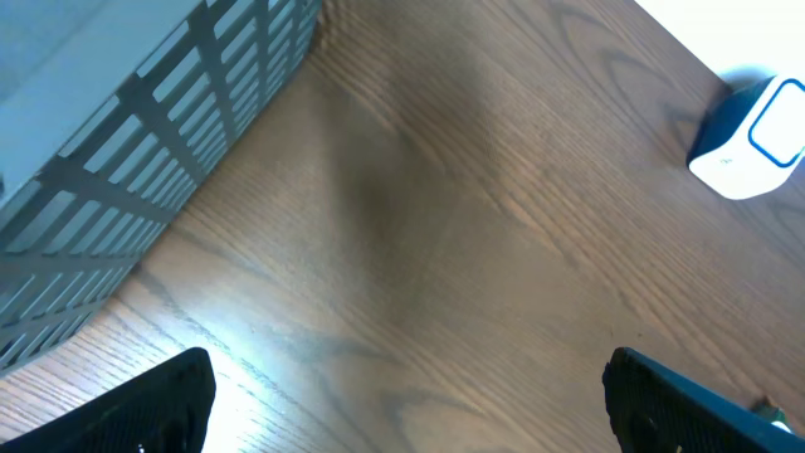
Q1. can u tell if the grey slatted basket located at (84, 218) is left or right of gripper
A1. left

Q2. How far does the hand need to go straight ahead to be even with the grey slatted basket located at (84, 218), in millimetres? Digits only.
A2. 94

